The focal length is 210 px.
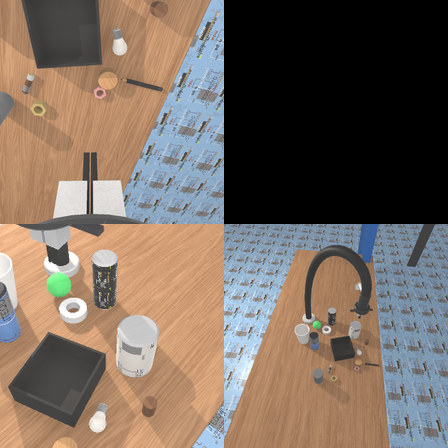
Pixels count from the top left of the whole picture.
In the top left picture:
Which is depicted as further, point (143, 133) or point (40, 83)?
point (143, 133)

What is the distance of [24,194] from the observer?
65.2 cm

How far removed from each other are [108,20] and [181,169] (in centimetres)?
148.9

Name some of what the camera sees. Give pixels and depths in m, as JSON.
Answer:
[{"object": "battery", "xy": [27, 83], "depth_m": 0.443}, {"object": "cylinder", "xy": [107, 78], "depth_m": 0.435}, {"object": "bin", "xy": [64, 32], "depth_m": 0.404}, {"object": "nut", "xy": [98, 95], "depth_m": 0.475}, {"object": "pen", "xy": [142, 84], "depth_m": 0.467}, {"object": "bulb", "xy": [118, 43], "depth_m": 0.400}]

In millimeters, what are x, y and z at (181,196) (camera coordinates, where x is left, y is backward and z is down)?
(-600, -1816, 734)

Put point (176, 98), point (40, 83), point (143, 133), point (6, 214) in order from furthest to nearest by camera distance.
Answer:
point (176, 98), point (6, 214), point (143, 133), point (40, 83)

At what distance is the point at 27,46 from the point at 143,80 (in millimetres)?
259

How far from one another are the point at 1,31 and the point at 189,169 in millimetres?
1613

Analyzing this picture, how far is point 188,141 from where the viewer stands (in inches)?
58.81

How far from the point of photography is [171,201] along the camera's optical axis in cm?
184.2

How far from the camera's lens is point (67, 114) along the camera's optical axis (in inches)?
19.94

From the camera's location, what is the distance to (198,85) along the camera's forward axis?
1270 mm

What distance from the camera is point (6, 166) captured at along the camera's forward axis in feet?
1.920

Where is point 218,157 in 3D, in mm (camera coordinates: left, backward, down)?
(-795, -1591, 341)

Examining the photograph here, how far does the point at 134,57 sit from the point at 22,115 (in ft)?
0.991

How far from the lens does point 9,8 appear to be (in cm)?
37.9

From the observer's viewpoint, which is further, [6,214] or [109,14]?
[6,214]

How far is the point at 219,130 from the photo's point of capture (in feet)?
4.780
